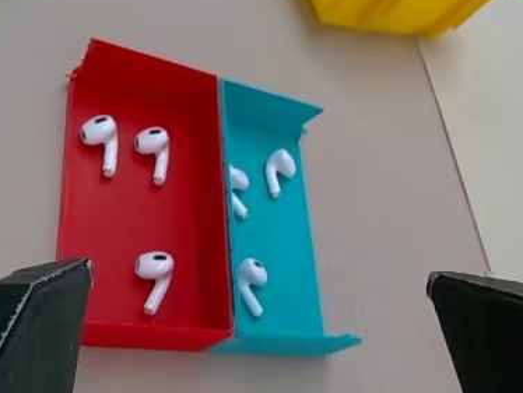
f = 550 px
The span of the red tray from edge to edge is 8.0 centimetres.
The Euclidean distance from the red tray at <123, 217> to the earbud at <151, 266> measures 3.3 centimetres.
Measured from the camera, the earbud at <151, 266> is 26.0 centimetres away.
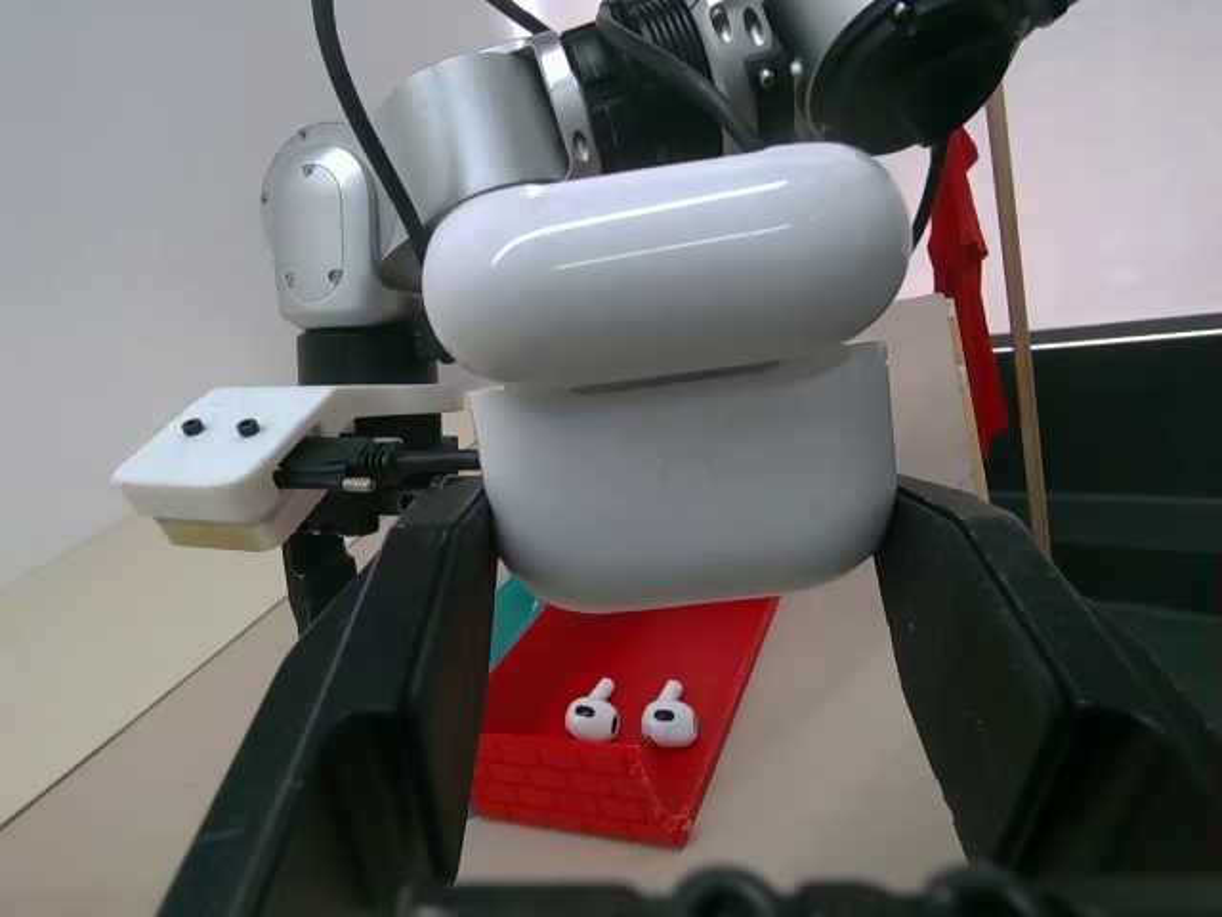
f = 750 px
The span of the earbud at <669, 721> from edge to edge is 1.5 centimetres.
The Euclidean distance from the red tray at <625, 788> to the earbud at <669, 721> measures 3.7 centimetres.
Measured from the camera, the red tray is 19.4 centimetres away.
